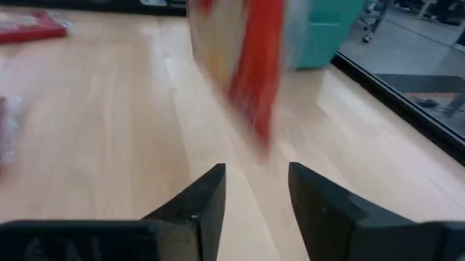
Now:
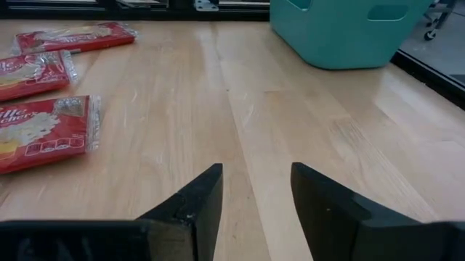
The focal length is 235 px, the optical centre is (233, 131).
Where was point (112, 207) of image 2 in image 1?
hidden
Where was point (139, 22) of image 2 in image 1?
[74, 12]
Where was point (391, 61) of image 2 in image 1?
[331, 62]
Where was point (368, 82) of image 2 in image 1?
[310, 81]
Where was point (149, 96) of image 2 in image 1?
[83, 96]
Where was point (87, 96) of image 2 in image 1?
[3, 98]
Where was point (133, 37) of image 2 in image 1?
[64, 29]
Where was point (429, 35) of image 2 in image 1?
[366, 38]
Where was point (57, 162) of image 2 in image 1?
out of view
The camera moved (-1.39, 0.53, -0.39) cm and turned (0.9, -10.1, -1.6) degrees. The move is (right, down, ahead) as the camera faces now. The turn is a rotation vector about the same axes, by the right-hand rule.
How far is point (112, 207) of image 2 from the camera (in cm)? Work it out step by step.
Match in image 1: hidden, so can't triangulate
Estimated depth ≈ 17.4 cm
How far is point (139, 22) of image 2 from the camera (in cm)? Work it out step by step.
Match in image 1: (74, 12)
Lens distortion: small
With the camera's turn undone = (74, 12) rotated by (-0.9, 10.1, 1.6) degrees = (132, 24)
Parallax in x = 132 - 139 = -7 px, too small to triangulate
Estimated depth ≈ 49.5 cm
